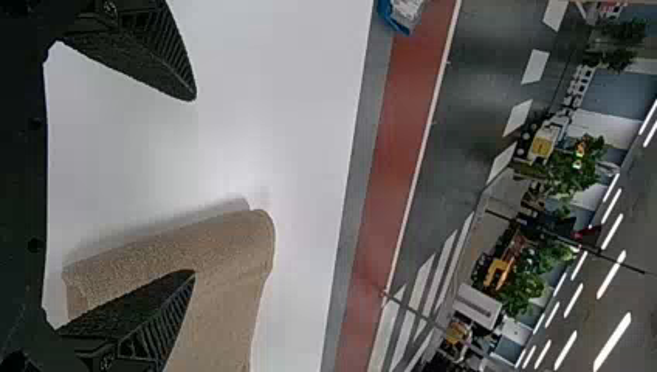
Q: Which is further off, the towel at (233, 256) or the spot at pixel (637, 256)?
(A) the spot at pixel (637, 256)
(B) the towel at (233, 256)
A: (A) the spot at pixel (637, 256)
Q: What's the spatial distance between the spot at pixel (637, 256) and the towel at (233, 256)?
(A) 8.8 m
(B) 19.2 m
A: (A) 8.8 m
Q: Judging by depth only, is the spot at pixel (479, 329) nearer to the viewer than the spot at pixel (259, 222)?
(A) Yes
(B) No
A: (B) No
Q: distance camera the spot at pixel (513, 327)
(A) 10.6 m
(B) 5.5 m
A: (A) 10.6 m
